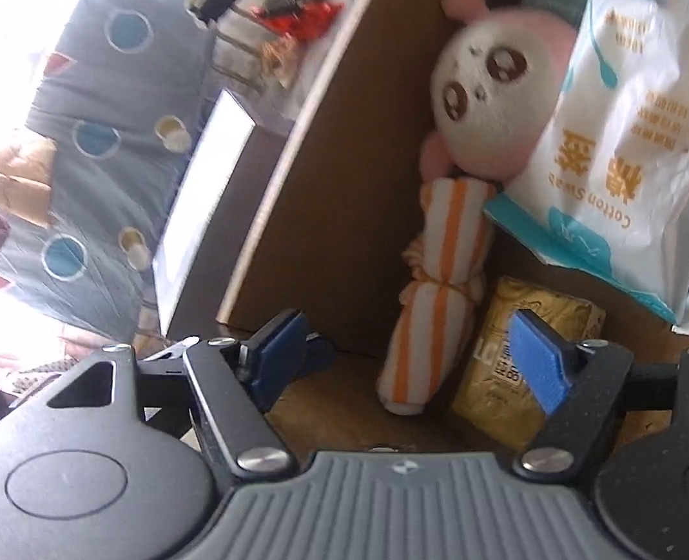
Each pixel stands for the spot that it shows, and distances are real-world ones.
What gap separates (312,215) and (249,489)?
0.207 m

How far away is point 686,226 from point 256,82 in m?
2.339

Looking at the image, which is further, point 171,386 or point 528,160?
point 528,160

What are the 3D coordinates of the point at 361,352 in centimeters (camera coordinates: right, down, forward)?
(1.0, 4.5, 29.8)

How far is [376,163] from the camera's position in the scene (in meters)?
0.258

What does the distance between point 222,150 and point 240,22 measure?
1332mm

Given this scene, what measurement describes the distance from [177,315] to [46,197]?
0.926 metres

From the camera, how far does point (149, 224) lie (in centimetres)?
224.0

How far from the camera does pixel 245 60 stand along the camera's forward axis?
2.202 metres

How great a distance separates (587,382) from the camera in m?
0.075

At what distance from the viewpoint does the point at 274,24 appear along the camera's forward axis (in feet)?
6.240

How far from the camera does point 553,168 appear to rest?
19.4cm

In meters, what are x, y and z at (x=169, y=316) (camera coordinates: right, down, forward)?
(-0.447, 0.102, 1.171)

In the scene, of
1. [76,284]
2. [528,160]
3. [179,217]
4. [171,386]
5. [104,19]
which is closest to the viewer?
[171,386]

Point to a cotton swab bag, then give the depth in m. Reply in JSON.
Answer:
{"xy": [624, 134], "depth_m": 0.159}

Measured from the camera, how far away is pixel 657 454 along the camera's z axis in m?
0.053

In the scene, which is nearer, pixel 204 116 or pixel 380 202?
pixel 380 202

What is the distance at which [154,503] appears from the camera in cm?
5.3
